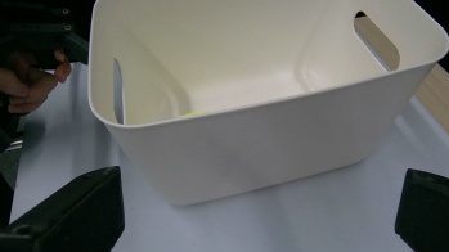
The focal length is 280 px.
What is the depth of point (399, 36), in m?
0.24
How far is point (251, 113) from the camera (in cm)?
17.8
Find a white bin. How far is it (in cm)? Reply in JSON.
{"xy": [232, 59], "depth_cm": 36.0}
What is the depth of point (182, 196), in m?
0.27
